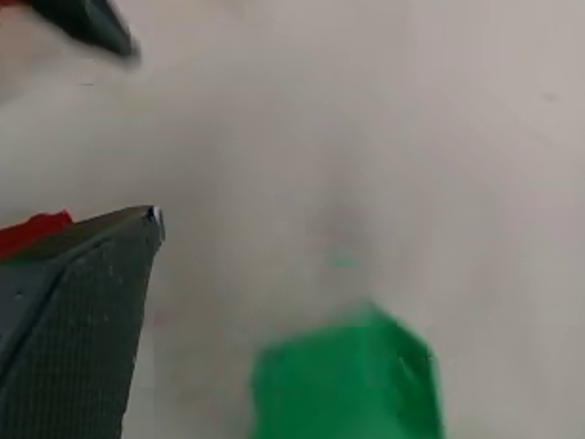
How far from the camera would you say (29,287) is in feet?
0.252

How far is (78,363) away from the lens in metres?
0.080

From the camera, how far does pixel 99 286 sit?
8.6 centimetres

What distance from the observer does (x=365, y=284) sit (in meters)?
0.249

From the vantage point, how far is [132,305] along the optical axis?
0.097 m

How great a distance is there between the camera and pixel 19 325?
71 mm
